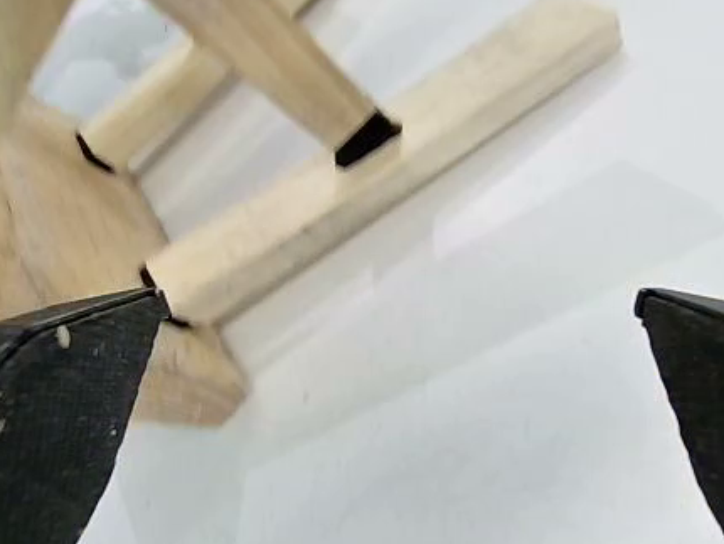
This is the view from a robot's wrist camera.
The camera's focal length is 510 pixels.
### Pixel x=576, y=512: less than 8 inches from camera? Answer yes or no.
Yes.

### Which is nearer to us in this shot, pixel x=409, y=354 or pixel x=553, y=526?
Pixel x=553, y=526.

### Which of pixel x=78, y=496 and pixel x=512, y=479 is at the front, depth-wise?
Pixel x=78, y=496 is in front.

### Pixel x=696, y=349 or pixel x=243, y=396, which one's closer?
Going with pixel x=696, y=349.

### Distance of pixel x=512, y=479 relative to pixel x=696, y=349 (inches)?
They're about 4.3 inches apart.

